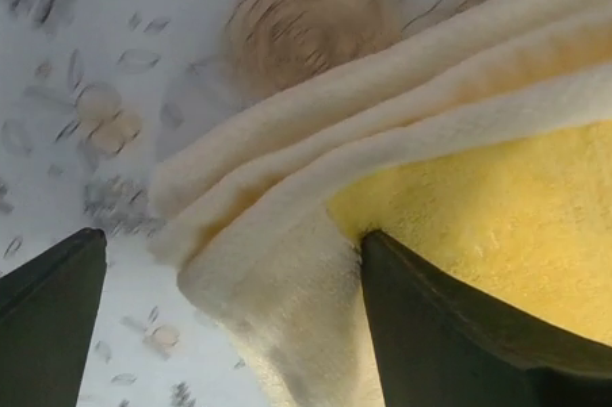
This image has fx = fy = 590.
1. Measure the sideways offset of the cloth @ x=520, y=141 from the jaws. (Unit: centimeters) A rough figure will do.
Estimate: 6cm right.
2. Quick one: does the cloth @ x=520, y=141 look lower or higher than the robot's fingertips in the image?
The cloth @ x=520, y=141 is higher in the image.
